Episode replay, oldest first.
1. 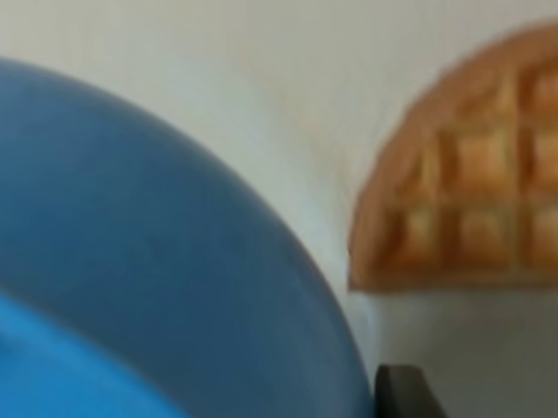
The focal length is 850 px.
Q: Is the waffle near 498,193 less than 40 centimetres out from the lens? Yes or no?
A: Yes
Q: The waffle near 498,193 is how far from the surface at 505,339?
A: Approx. 6.2 centimetres
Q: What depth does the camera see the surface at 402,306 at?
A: Approx. 29.3 centimetres
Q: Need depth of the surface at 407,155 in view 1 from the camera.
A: Approx. 25.7 centimetres
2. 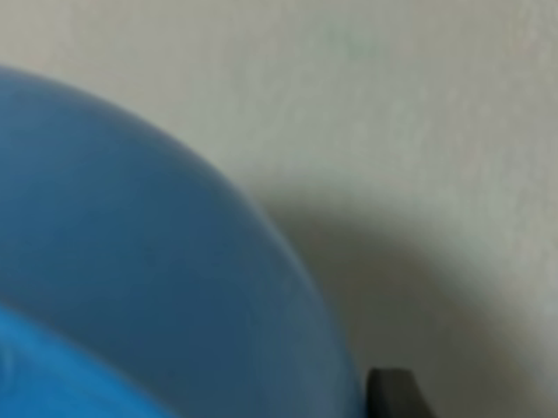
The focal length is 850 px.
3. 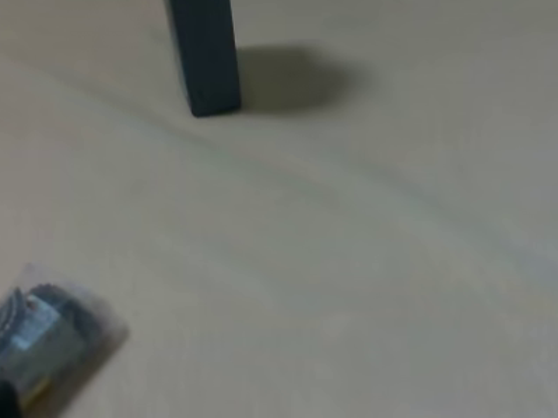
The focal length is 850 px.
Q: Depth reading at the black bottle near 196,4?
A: Approx. 48.1 centimetres
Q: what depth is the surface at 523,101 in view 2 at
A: Approx. 15.8 centimetres
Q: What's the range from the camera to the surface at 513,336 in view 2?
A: Approx. 15.8 centimetres
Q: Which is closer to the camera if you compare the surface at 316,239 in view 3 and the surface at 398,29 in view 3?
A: The surface at 316,239 in view 3
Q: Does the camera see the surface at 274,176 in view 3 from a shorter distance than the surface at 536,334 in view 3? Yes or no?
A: No
